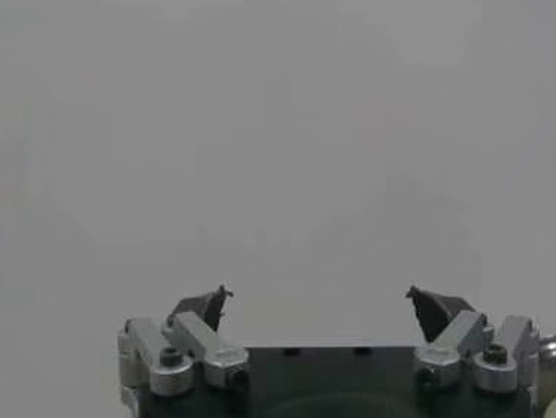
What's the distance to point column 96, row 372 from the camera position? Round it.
58 centimeters

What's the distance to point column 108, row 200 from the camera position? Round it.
57 centimeters

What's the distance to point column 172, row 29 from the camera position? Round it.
57 centimeters

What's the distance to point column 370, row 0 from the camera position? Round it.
57 centimeters

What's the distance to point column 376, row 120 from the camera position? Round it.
58 centimeters

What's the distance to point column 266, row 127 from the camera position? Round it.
58 centimeters

